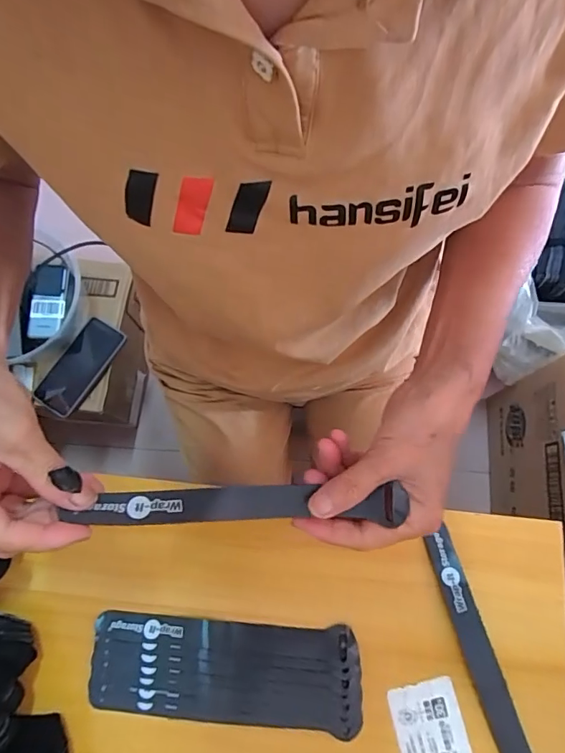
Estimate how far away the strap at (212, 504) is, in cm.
26.6
